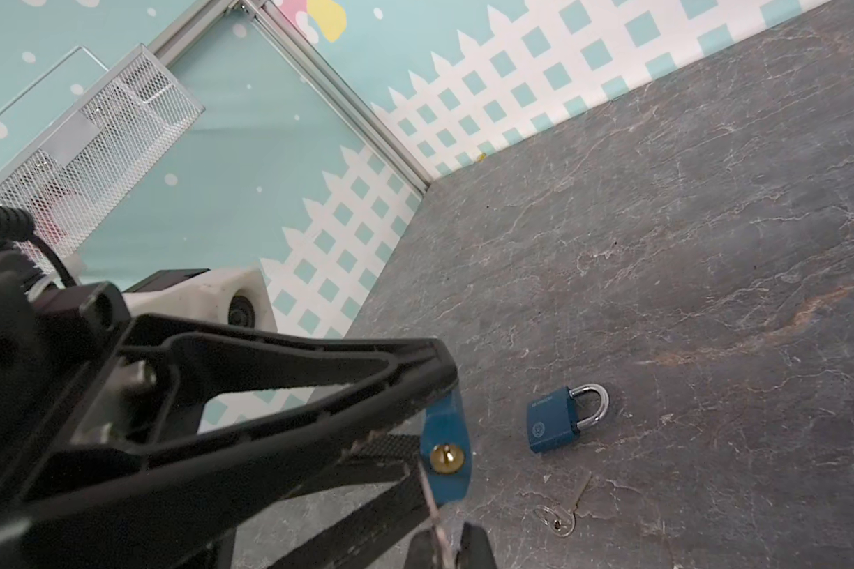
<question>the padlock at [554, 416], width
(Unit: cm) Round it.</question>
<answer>about 3 centimetres</answer>
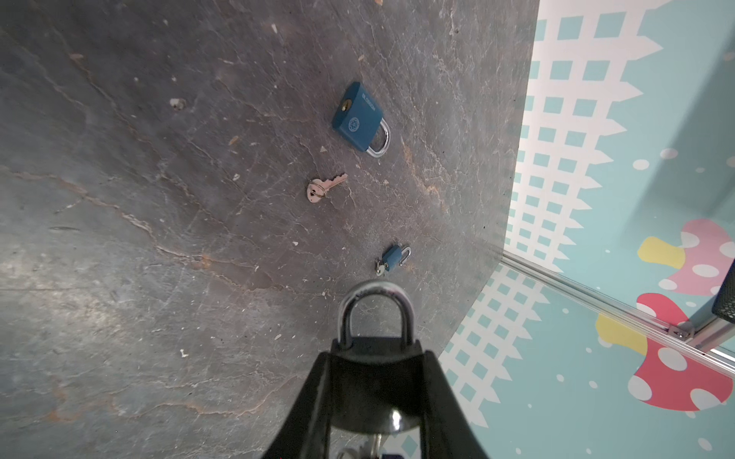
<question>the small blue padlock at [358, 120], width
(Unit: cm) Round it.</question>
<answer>about 4 centimetres</answer>
